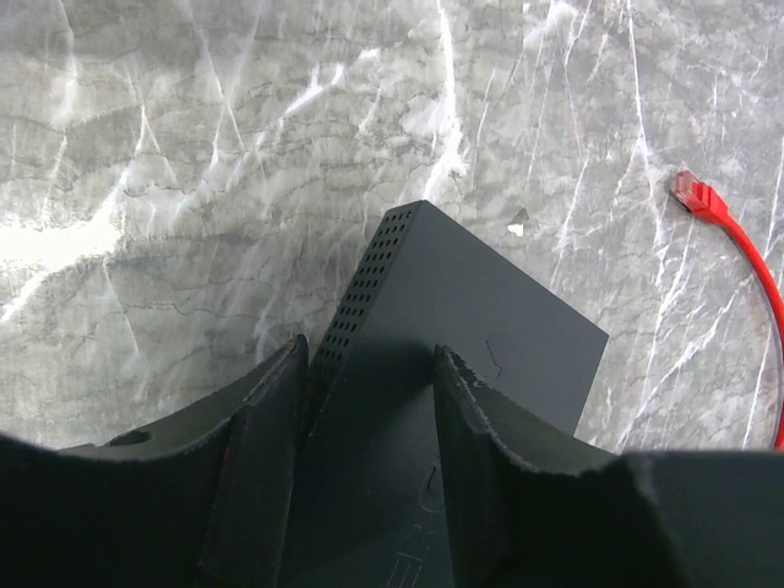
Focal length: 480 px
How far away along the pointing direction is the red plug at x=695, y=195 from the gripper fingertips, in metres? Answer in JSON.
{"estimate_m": 0.116}
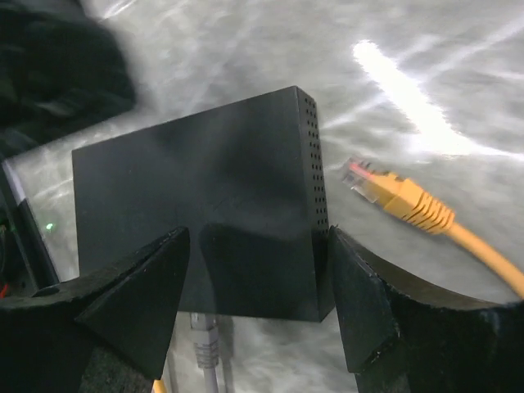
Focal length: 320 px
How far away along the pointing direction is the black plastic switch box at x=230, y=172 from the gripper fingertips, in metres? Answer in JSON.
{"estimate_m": 0.024}
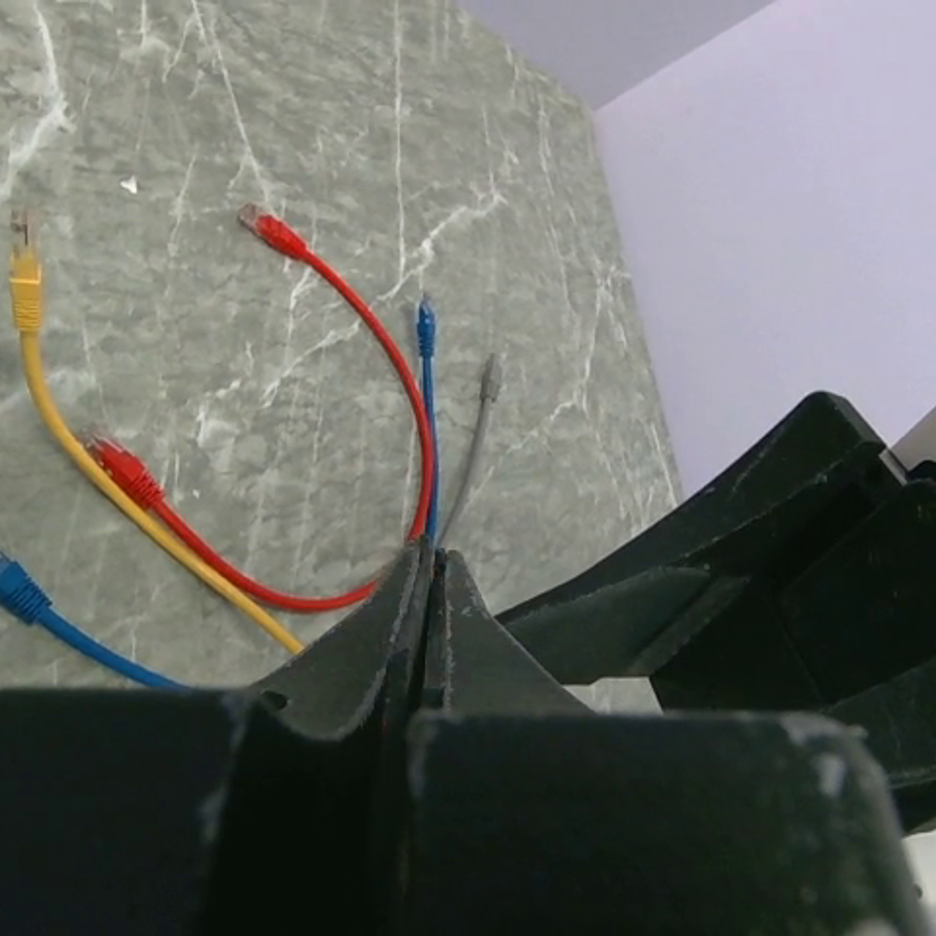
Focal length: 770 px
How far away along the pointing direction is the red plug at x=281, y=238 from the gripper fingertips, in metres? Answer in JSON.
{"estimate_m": 0.305}
